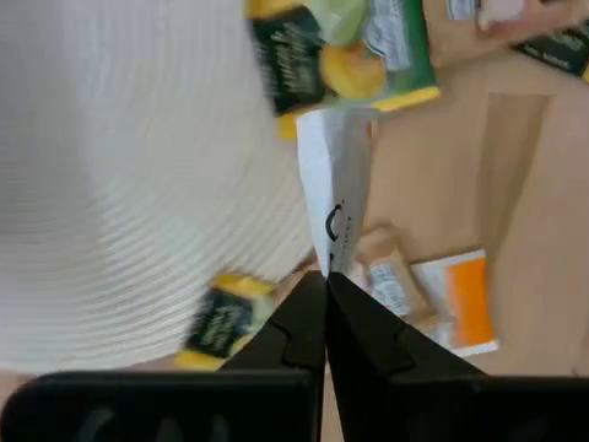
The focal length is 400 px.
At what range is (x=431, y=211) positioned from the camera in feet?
0.69

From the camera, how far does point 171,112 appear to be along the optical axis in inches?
7.46

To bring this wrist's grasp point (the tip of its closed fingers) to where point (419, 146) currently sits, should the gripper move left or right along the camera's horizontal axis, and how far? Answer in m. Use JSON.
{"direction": "right", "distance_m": 0.052}

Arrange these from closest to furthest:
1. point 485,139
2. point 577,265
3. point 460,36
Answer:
1. point 460,36
2. point 485,139
3. point 577,265

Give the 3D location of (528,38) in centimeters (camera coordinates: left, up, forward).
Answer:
(-10.7, 8.3, 18.0)

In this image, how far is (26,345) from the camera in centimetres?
22.4

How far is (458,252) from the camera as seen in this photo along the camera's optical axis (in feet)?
0.71

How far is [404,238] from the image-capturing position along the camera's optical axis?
0.702 feet

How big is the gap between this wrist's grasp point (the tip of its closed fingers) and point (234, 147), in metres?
0.11

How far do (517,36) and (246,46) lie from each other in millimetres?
123

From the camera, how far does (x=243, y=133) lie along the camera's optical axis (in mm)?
193

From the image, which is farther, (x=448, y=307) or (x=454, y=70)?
(x=448, y=307)

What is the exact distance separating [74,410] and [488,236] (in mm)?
221

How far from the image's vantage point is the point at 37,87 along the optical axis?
184 millimetres

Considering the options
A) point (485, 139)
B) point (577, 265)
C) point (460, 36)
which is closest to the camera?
point (460, 36)

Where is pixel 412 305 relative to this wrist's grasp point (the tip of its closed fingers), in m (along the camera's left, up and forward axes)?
(-0.057, -0.028, 0.115)

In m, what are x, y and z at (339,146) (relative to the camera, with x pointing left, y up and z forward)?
(-0.012, 0.020, 0.106)

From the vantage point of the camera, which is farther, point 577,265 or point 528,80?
point 577,265

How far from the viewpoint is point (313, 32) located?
0.18 metres

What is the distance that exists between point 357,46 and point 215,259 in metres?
0.13

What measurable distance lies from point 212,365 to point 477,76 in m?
0.21

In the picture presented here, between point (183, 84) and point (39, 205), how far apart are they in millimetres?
97

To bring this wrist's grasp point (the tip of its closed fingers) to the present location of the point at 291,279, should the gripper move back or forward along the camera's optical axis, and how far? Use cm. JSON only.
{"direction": "forward", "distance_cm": 10.8}

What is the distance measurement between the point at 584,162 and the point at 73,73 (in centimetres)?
25.7

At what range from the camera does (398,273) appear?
219 mm

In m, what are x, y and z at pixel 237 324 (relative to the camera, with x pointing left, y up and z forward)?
(0.032, -0.058, 0.224)

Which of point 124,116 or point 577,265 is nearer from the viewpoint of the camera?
point 124,116
